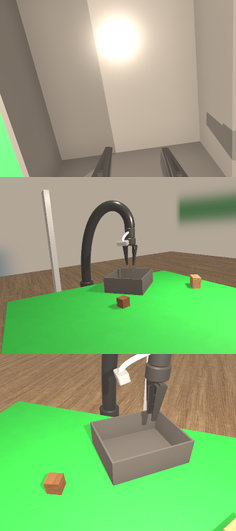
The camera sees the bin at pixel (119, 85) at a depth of 26.8 centimetres.
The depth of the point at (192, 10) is 24.0 centimetres.
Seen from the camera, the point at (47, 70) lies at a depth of 26.2 centimetres.
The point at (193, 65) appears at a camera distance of 26.0 centimetres.
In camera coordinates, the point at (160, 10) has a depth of 24.0 centimetres.
